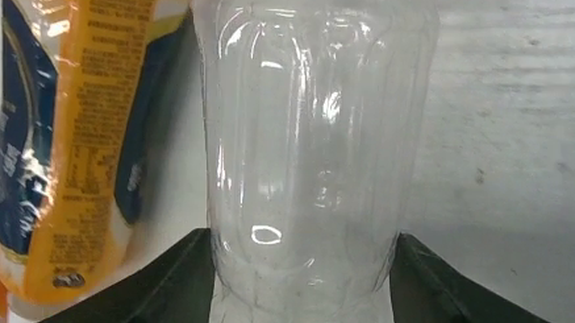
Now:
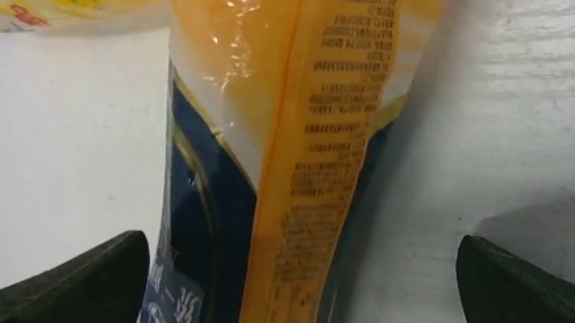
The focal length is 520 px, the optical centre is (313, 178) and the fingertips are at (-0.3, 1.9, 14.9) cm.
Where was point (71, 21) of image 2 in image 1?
out of view
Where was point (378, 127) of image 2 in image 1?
[155, 35]
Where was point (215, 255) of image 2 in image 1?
[30, 116]
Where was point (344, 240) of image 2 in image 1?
[134, 122]
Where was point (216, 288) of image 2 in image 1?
[32, 142]
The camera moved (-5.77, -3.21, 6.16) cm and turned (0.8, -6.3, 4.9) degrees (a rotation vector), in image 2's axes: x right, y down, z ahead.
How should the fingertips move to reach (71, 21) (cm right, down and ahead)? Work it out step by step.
In image 1: out of view, so can't triangulate
Estimated depth ≈ 19.3 cm
Right of the camera = (x − centre x) × depth / focal length = (71 − 313) × 19.3 / 520 = -9.0 cm
Down from the camera = (y − centre y) × depth / focal length = (21 − 178) × 19.3 / 520 = -5.8 cm
From the fingertips = (right, down, depth) − fingertips = (-9.0, -5.8, 19.3) − (-0.3, 1.9, 14.9) = (-8.7, -7.7, 4.4) cm
Between the fingers? no
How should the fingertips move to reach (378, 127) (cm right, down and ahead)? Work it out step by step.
In image 1: (155, 35)
Lens distortion: small
Corrected for the turn = (155, 35) rotated by (-0.8, 6.3, -4.9) degrees = (205, 58)
Parallax in x = 205 − 378 = -173 px
Pixels from centre = 205 − 313 = -108 px
Depth = (focal length × move right − pixels from centre × move ahead) / parallax = (520 × (-5.77) − (-108) × 6.16) / (-173) = (-3000.4 − (-665.28)) / (-173) = -2335.12 / (-173) = 13.5 cm
Right of the camera = (x − centre x) × depth / focal length = (378 − 313) × 13.5 / 520 = 1.7 cm
Down from the camera = (y − centre y) × depth / focal length = (127 − 178) × 13.5 / 520 = -1.3 cm
From the fingertips = (right, down, depth) − fingertips = (1.7, -1.3, 13.5) − (-0.3, 1.9, 14.9) = (2.0, -3.2, -1.4) cm
Between the fingers? no
